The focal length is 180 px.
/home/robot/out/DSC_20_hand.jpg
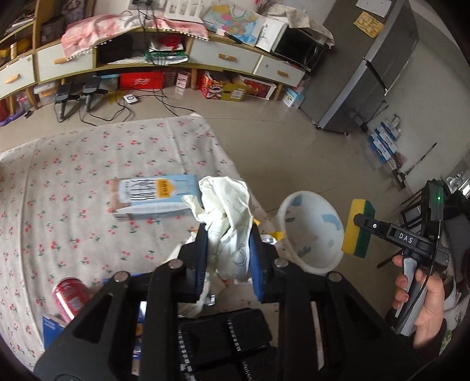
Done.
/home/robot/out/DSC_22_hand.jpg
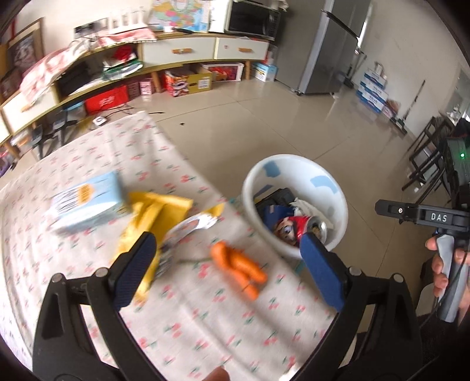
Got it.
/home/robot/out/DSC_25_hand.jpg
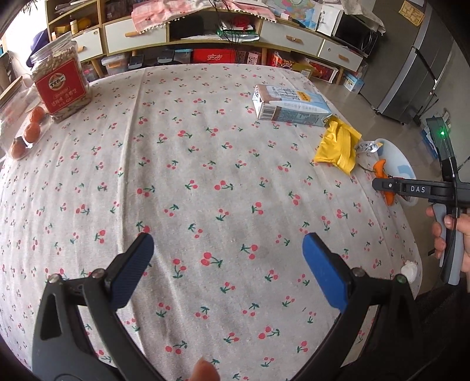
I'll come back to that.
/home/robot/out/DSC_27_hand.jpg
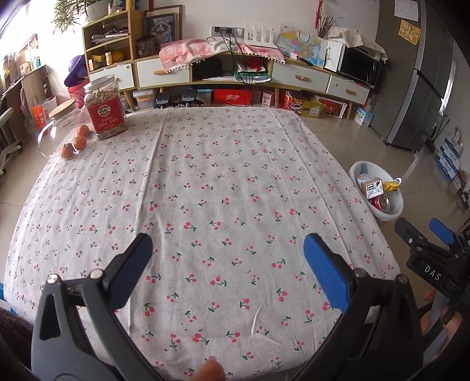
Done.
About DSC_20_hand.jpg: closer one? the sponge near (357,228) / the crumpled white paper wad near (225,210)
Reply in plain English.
The crumpled white paper wad, by the look of it.
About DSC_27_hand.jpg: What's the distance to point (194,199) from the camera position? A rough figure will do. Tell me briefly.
About 273 mm.
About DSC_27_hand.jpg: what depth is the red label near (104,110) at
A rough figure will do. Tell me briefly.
Depth: 324 mm.
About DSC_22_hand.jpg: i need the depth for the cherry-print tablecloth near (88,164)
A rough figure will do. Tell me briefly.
About 231 mm.
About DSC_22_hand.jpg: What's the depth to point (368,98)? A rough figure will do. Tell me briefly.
About 1847 mm.
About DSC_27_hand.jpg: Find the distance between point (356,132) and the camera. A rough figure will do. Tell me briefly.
The camera is 1183 mm from point (356,132).
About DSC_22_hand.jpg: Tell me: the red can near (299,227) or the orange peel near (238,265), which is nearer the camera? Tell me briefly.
The orange peel, I think.
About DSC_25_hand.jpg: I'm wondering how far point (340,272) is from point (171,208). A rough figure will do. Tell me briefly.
Looks like 146 mm.
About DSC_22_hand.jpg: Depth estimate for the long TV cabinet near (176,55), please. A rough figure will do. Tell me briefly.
Looks like 849 mm.
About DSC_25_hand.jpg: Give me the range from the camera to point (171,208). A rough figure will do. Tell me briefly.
It's roughly 164 mm from the lens.
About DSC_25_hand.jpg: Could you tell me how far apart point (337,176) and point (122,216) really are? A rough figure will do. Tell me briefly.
Somewhere around 258 mm.
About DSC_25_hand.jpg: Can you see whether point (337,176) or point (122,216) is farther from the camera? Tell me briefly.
The more distant is point (337,176).
